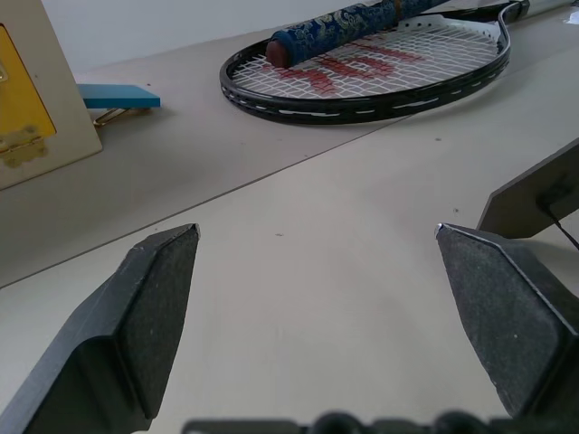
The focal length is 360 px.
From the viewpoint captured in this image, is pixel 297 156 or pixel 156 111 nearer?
pixel 297 156

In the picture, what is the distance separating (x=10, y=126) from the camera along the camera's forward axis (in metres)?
0.206

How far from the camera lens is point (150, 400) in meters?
0.068

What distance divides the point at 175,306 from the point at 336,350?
0.066 m

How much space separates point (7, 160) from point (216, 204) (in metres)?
0.135

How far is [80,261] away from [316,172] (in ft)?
0.442

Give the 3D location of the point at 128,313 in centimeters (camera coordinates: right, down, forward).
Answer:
(-2.7, 1.6, 6.1)

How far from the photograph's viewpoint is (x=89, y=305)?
63 millimetres

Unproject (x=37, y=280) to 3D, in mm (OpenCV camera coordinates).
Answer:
(-118, 29, 165)

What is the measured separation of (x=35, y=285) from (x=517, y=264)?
18.8 cm

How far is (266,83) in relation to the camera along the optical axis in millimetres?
328

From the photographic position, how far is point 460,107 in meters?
0.258

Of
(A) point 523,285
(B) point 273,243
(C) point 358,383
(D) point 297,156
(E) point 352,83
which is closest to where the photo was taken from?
(A) point 523,285

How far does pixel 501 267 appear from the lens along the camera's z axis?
2.88 inches

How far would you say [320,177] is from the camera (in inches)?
8.28

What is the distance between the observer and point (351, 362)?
122 millimetres

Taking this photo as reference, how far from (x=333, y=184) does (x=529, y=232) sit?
3.84 inches

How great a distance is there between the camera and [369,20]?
0.370m

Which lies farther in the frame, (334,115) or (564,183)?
(334,115)

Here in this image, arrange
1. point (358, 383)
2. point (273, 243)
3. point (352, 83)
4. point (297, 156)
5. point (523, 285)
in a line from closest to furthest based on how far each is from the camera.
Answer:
point (523, 285)
point (358, 383)
point (273, 243)
point (297, 156)
point (352, 83)

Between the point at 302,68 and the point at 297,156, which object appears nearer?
the point at 297,156

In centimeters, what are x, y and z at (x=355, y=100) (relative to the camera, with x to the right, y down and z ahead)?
(4.7, -8.4, 25.2)

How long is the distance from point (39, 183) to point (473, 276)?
0.257 m
